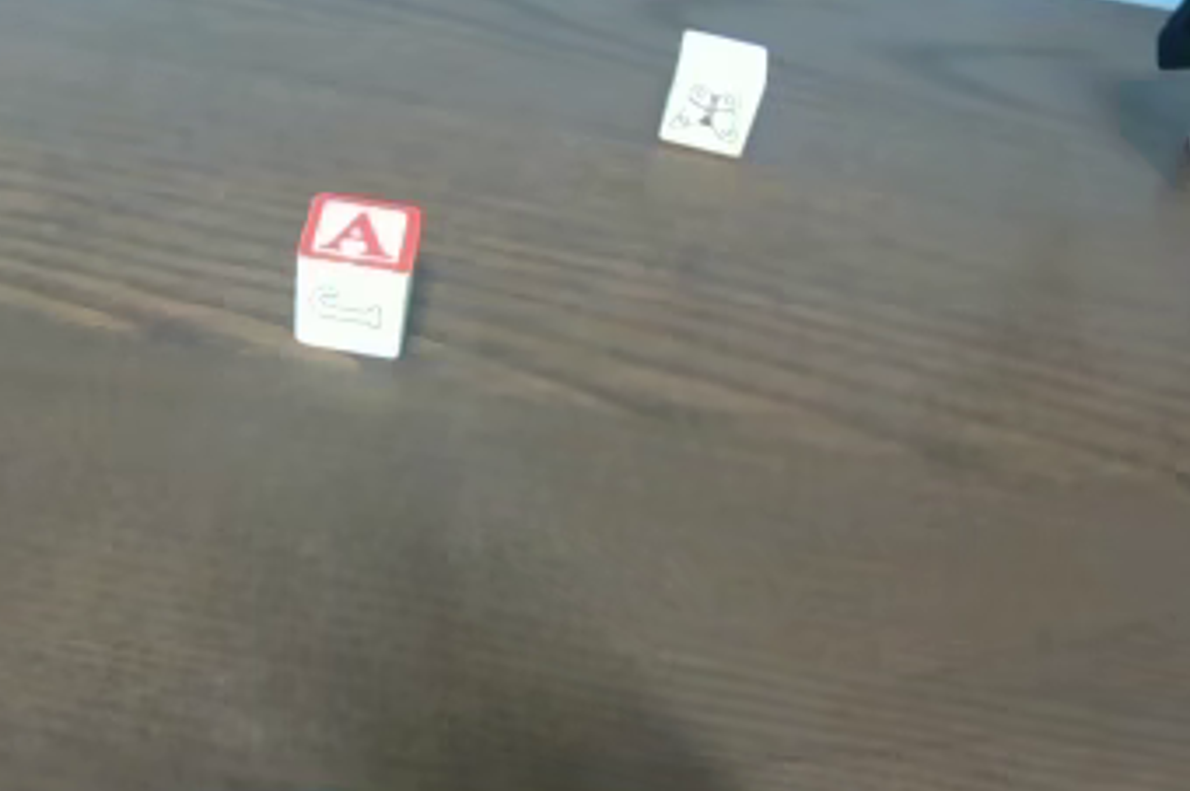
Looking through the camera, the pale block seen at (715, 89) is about 39 centimetres away.
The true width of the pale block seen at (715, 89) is 3 centimetres.
